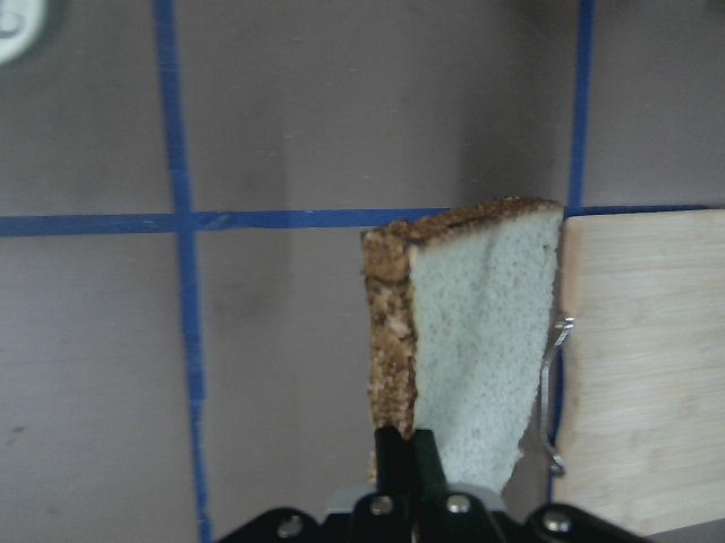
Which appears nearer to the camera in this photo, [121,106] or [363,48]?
[121,106]

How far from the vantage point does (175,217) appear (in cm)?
27.9

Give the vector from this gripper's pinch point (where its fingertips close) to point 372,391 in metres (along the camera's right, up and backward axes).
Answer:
(-0.010, 0.021, 0.000)

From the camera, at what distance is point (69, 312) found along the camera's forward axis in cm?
27.6

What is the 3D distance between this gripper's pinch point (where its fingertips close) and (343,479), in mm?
190

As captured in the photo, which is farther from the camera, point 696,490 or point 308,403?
point 696,490

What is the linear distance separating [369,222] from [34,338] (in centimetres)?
18.9

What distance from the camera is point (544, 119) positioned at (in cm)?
31.8

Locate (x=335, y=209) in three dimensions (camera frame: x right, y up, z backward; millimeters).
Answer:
(-16, 35, -298)

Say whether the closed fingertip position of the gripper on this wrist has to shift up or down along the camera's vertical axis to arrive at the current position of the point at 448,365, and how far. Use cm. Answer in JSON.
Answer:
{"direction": "up", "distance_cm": 2.8}

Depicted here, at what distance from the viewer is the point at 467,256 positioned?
0.528 ft

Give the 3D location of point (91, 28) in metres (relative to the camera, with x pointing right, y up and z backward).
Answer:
(-0.132, 0.117, -0.252)

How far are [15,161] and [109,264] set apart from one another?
0.214ft

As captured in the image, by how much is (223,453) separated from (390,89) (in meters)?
0.231

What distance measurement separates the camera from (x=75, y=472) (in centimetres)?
29.3

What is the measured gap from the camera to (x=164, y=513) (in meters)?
0.310

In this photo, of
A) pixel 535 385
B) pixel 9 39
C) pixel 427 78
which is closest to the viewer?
pixel 535 385

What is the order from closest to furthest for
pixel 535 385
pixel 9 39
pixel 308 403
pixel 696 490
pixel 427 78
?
pixel 535 385 < pixel 9 39 < pixel 427 78 < pixel 308 403 < pixel 696 490

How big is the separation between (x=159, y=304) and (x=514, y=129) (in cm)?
22.8

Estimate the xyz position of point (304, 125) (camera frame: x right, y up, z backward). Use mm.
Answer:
(-33, 79, -285)

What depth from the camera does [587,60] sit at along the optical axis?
0.317 m

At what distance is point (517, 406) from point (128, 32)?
0.819 feet

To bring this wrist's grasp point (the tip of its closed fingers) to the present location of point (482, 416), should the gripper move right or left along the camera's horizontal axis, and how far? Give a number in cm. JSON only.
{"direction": "right", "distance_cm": 3.0}

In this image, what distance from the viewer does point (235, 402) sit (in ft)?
1.006

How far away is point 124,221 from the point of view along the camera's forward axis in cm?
27.3

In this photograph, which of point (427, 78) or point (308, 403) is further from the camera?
point (308, 403)

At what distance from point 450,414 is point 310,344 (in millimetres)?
153
